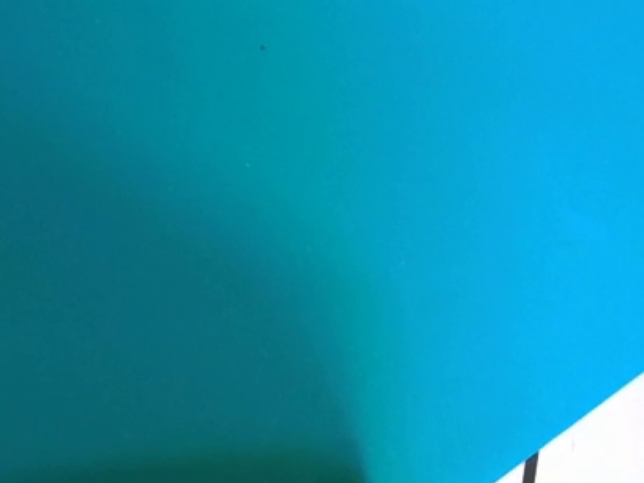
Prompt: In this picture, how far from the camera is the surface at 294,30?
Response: The camera is 3.2 inches from the surface at 294,30.

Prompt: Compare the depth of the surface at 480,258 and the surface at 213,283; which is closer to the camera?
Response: Pretty sure it's the surface at 213,283.

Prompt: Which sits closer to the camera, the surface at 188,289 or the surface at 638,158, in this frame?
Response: The surface at 188,289, I think.

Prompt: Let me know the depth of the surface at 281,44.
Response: About 3.1 inches.

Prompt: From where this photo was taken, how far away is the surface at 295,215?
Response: 3.3 inches from the camera.

